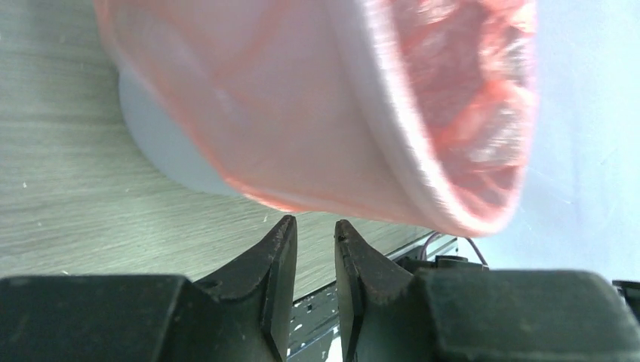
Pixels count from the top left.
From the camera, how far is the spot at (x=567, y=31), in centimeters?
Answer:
~67.5cm
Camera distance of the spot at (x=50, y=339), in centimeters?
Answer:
~3.0cm
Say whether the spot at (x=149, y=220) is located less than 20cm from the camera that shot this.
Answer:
no
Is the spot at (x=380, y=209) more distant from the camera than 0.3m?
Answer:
no
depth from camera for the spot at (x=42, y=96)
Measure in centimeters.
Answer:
~24.5cm
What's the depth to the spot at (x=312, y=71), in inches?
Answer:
~4.7in
